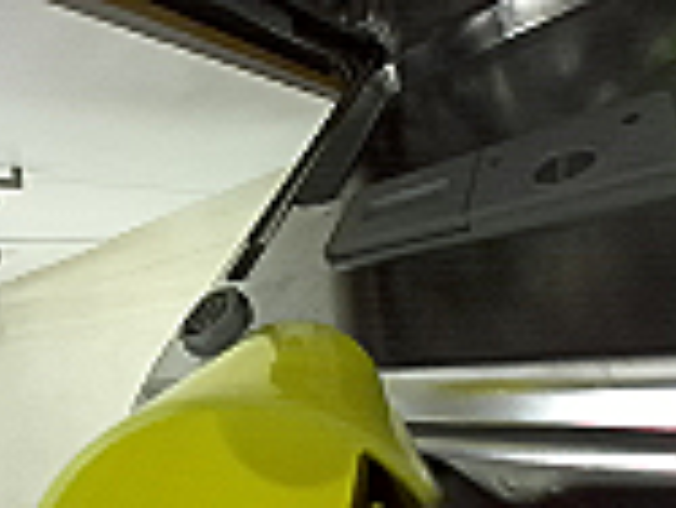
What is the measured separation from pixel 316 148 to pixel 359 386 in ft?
1.642

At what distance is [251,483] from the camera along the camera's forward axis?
0.420 feet

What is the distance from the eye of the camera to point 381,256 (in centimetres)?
34.0

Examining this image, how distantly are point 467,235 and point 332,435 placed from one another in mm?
225

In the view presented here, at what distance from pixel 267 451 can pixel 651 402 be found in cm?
15.4

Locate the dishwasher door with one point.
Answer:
(581, 202)

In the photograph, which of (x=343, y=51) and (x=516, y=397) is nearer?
(x=516, y=397)

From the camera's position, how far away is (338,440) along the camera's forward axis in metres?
0.110

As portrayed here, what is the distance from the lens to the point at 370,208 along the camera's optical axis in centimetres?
38.8

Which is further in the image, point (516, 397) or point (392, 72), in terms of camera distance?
point (392, 72)

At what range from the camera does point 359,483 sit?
9.1 cm

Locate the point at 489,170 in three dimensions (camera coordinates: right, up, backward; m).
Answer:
(0.102, 0.057, -0.332)

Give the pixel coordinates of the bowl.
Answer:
[267,440]

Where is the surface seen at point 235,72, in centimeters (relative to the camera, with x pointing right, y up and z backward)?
(-13.7, 24.2, -64.8)

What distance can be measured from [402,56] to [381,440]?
70.5 cm

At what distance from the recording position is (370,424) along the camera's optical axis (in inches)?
3.86

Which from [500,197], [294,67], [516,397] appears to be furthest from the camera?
[294,67]

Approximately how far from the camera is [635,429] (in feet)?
0.635

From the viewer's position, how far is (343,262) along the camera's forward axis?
0.360m
